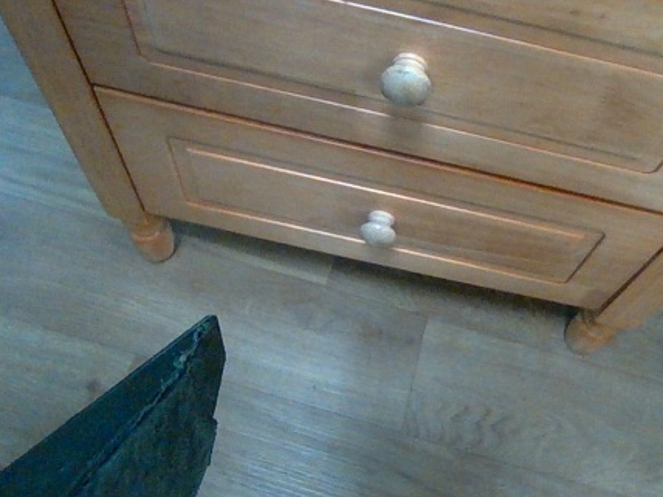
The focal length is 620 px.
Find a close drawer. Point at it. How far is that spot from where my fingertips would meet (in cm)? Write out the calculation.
Where the fingertips would meet: pixel (464, 333), depth ≈ 10.0 cm
Close drawer: pixel (251, 178), depth ≈ 42.3 cm
Ahead = object depth − fingertip depth = 42.3 − 10.0 = 32.3 cm
Right of the fingertips ≈ -12.1 cm
Down from the fingertips ≈ -3.3 cm
Straight-line distance = √(ahead² + right² + down²) = √(32.3² + (-12.1)² + (-3.3)²) = 34.6 cm
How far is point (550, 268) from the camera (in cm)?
45.5
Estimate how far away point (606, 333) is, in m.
0.540
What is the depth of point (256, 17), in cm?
29.9
